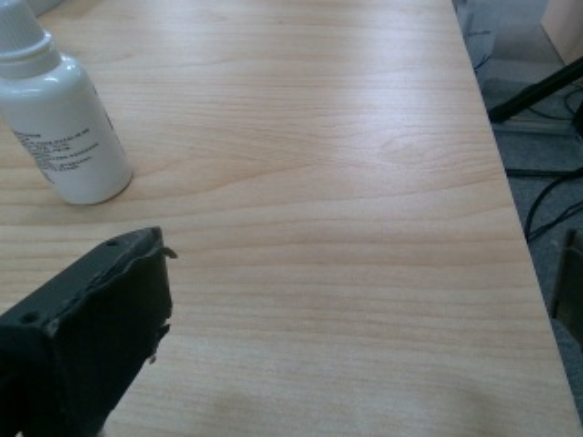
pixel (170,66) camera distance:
24.6 cm.
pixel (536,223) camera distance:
93.7 cm.
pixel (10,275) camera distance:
14.7 cm.
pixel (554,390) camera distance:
10.5 cm.
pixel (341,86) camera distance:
22.1 cm.
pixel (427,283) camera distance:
13.2 cm.
